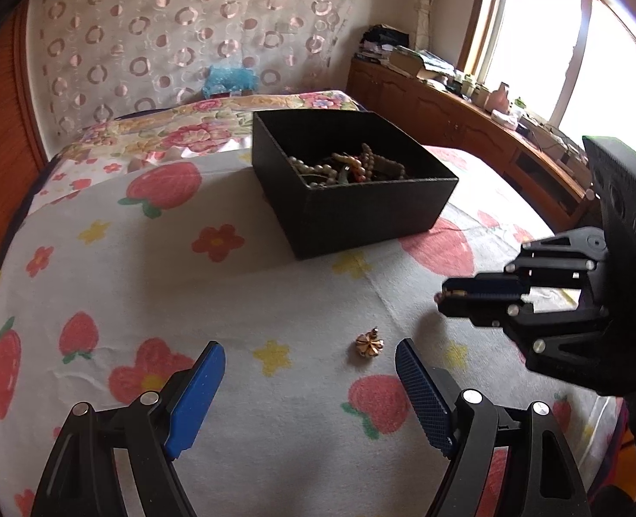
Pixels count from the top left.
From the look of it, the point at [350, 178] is twenty centimetres from the camera.
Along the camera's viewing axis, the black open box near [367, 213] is sixteen centimetres out.
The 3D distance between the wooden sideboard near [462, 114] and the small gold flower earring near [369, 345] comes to one hundred forty-nine centimetres.
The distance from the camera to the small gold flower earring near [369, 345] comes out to fourteen centimetres.
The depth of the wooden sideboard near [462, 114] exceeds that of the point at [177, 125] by twenty-three centimetres.
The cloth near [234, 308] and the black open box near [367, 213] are ten centimetres apart.
